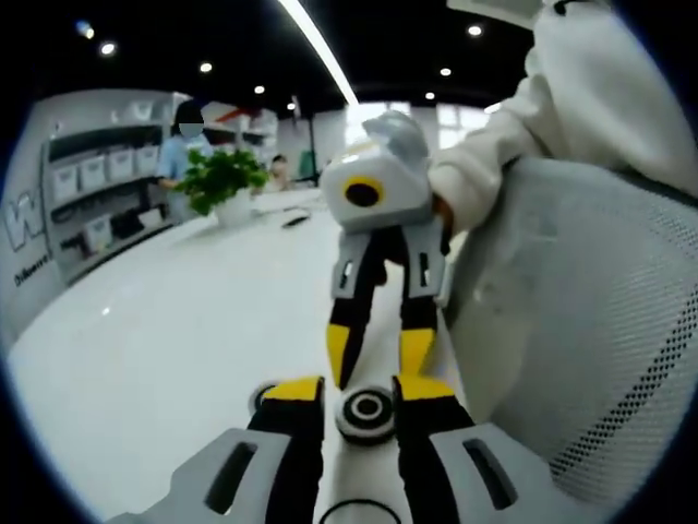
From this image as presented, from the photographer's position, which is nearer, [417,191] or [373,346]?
[417,191]

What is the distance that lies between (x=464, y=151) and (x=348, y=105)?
537.0 centimetres

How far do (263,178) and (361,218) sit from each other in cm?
69.0

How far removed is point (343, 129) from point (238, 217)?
4.770 meters

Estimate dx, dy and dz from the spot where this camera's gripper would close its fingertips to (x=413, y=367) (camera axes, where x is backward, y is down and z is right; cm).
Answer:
(-1.9, 0.5, 3.4)

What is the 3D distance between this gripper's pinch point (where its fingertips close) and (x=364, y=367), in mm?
72

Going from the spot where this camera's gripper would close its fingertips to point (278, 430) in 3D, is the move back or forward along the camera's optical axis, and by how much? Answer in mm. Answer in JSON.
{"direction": "back", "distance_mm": 53}

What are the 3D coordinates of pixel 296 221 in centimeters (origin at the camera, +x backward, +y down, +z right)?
(-66.1, -13.7, -17.2)

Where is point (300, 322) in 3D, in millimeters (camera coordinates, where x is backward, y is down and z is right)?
(-243, 60, -59)

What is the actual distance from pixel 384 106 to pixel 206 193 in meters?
4.982

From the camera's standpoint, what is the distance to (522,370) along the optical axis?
0.454 ft

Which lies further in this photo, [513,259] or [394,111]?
[513,259]

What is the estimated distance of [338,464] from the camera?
0.341 feet

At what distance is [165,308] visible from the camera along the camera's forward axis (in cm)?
26.7

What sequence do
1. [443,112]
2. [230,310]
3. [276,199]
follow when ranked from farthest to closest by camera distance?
[443,112]
[276,199]
[230,310]

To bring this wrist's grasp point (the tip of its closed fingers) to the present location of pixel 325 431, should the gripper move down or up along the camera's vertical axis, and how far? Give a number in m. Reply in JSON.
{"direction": "down", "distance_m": 0.052}

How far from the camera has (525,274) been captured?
17.5cm

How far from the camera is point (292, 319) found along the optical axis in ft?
0.815

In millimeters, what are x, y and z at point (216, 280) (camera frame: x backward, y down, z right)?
(-350, 21, -238)

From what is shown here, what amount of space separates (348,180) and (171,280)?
0.429 m

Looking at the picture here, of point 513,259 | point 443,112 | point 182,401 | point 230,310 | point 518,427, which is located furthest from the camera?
point 443,112

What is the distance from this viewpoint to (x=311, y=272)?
35.9 centimetres

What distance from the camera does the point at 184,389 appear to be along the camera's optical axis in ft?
0.481

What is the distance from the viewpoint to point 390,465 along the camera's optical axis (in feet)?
0.333

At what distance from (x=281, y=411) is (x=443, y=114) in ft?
18.200

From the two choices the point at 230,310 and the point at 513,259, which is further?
the point at 230,310

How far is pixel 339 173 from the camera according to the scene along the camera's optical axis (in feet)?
0.469
